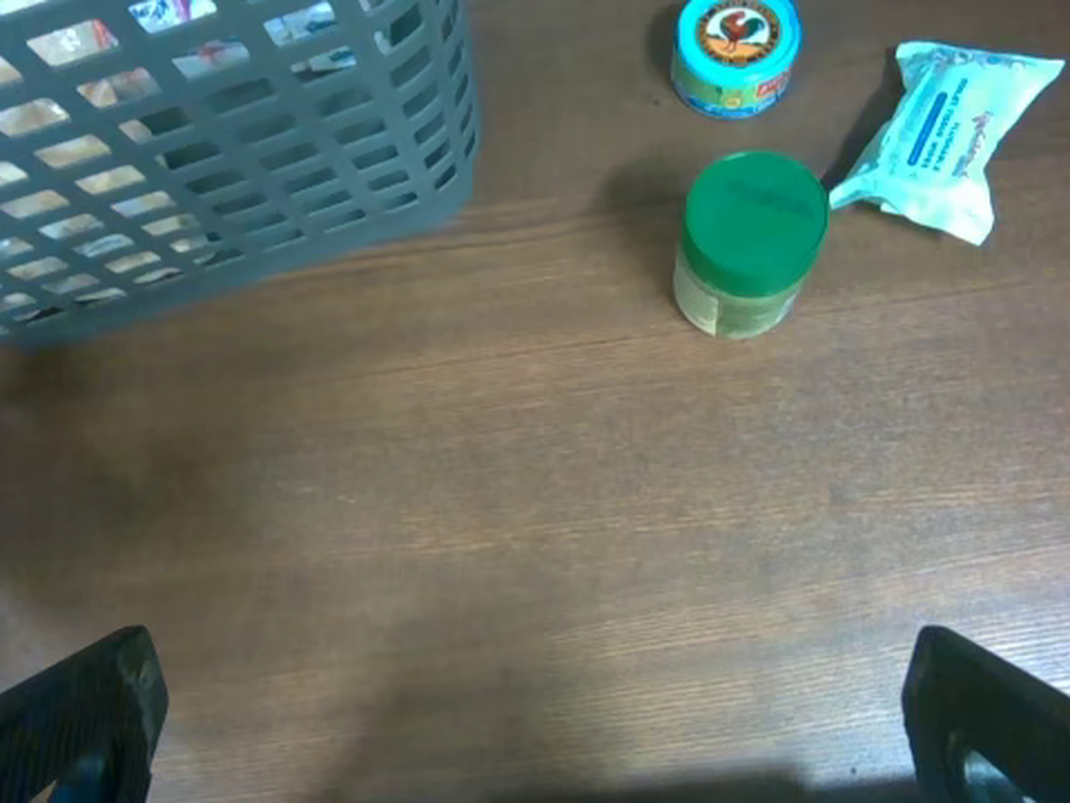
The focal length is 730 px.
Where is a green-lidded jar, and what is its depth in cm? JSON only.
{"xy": [754, 219], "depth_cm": 33.5}
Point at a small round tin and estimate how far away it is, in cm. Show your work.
Pixel: (738, 34)
Edge pixels: (674, 59), (794, 59)
Apparent size = 794 - 674 = 120 px
True size ≈ 6.9 cm
Distance = focal length * true size / apparent size = 730 * 6.9 / 120 = 42.0 cm
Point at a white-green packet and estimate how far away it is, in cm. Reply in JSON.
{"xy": [973, 88], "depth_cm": 39.8}
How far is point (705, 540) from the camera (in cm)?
37.8
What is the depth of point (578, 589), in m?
0.379
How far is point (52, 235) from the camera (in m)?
0.350
